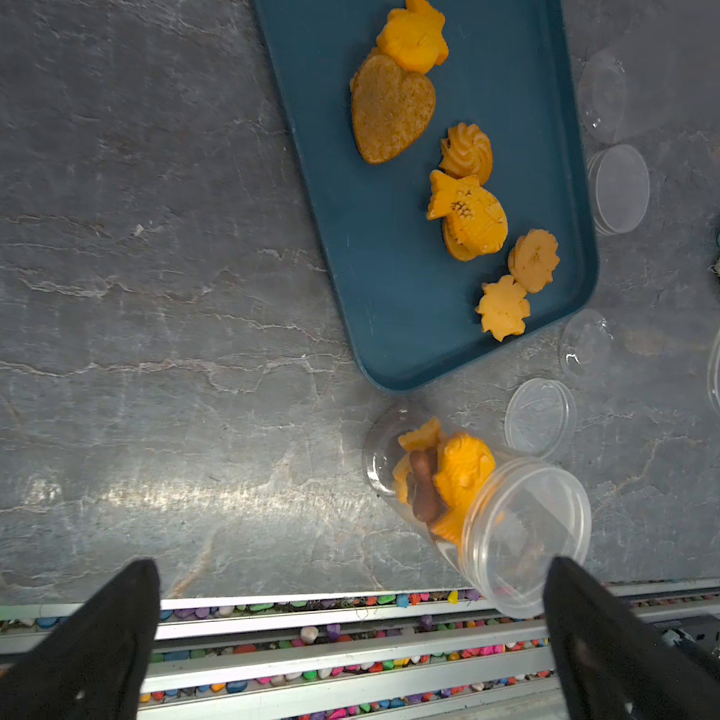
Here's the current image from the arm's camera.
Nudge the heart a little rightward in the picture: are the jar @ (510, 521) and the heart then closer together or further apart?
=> closer together
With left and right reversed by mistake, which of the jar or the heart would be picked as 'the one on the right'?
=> the heart
